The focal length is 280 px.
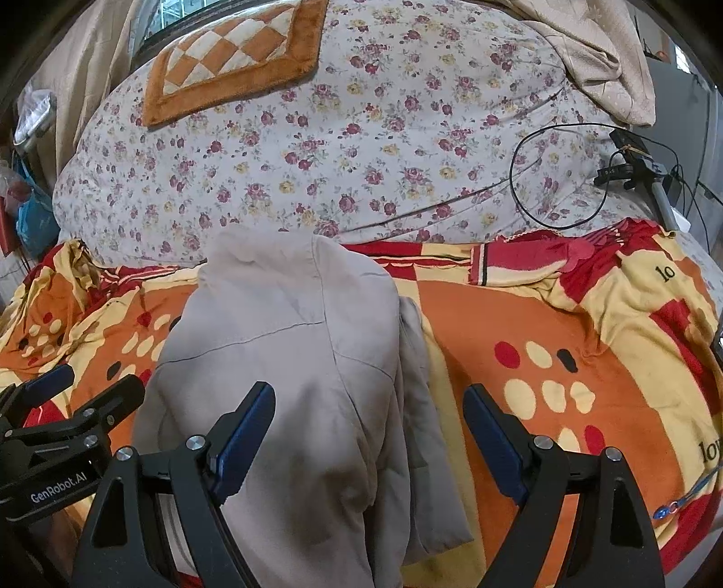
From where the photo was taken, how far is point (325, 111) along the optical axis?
1.275 ft

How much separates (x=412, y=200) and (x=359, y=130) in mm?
162

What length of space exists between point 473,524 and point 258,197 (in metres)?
0.497

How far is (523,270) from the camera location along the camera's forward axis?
1.114ft

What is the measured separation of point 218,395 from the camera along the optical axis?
152 mm

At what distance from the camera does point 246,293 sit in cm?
21.2

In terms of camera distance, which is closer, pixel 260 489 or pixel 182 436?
pixel 260 489

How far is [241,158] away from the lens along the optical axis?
0.405m

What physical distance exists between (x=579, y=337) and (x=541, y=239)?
0.566 ft

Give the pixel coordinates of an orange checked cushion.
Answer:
(235,59)

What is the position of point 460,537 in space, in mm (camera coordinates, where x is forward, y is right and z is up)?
(104, 50, -121)

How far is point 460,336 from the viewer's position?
0.273 meters

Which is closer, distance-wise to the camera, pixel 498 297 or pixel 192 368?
pixel 192 368

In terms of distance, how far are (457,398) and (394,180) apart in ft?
1.101

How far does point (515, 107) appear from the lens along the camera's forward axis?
36.7 centimetres

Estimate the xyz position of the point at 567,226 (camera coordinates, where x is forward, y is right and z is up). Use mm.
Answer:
(361, 337, 139)

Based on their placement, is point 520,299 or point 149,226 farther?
point 149,226

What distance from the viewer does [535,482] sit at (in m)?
0.051
